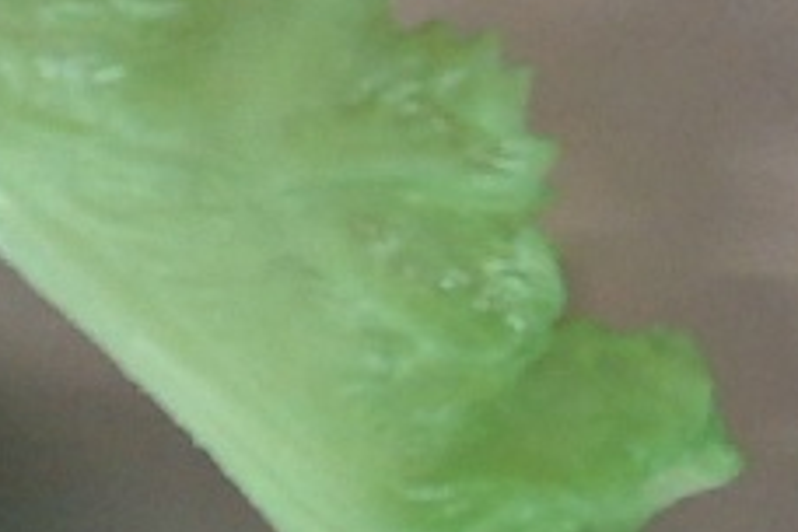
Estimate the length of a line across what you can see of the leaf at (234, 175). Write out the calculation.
True size ≈ 4.0 cm
Endpoints: (78, 327), (398, 18)
Size in pixels = √((398 - 78)² + (327 - 18)²) = 445 px
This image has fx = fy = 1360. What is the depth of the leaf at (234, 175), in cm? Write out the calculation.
Distance = focal length · true size / size in pixels = 1360 · 4.0 / 445 = 12.2 cm
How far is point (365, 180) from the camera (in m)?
0.122
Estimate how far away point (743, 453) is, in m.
0.191
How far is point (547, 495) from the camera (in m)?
0.131
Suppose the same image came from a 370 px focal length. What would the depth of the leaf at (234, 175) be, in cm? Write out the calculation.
Distance = focal length · true size / size in pixels = 370 · 4.0 / 445 = 3.3 cm
